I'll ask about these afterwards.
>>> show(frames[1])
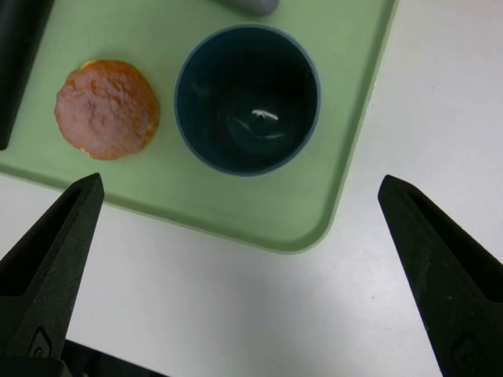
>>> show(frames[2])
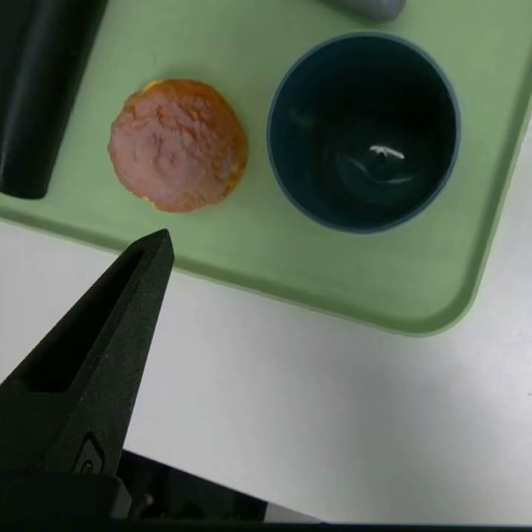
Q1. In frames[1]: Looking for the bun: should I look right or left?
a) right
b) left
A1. b

